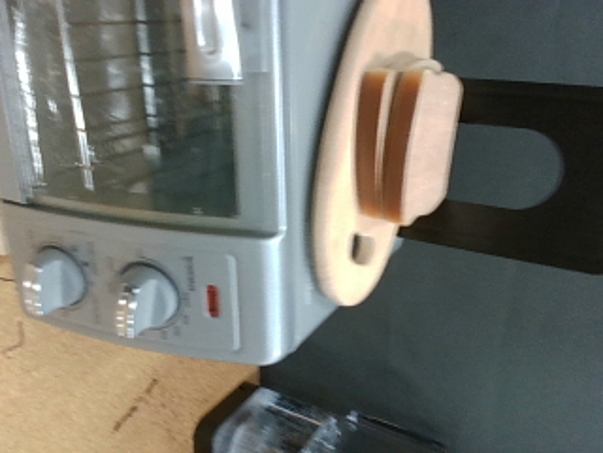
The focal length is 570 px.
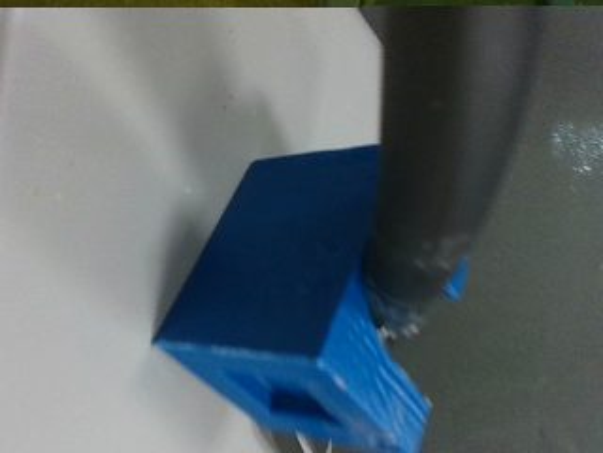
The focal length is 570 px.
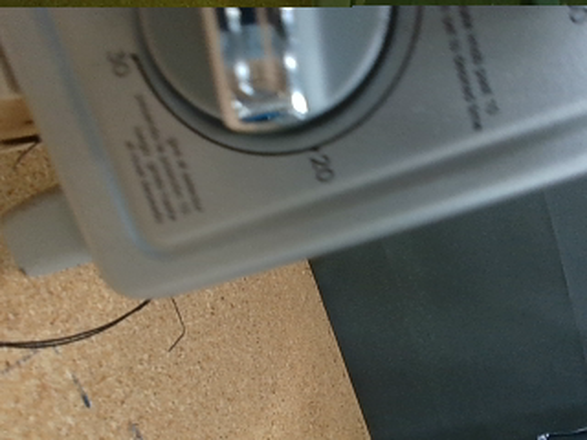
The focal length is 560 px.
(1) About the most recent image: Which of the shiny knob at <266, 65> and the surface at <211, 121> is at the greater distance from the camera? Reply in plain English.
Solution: The surface at <211, 121> lies farther out.
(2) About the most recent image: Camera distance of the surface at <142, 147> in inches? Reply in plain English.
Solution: I'd estimate 3.5 in.
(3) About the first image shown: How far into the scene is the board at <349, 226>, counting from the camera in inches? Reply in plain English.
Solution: 12.9 in from the camera.
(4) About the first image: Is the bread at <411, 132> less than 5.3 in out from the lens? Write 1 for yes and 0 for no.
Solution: 0
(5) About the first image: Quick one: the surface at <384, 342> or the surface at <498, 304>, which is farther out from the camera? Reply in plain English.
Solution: The surface at <384, 342> is further away.
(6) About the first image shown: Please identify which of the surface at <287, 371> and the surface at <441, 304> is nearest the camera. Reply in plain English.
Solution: The surface at <441, 304> is the nearer one.
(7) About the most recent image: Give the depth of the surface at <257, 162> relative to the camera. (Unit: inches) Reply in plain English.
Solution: Roughly 3.4 in from the viewpoint.
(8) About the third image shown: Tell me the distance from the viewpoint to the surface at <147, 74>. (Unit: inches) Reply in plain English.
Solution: About 3.4 in from the camera.
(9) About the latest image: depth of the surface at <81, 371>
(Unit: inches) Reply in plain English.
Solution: Looks like 7.5 in.
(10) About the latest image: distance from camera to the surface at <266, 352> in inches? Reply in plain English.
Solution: Close to 13.5 in.
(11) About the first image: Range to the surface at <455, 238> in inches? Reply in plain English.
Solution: I'd say 15.3 in.
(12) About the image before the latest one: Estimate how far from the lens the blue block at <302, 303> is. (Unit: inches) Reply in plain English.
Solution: It's 3.9 in away.
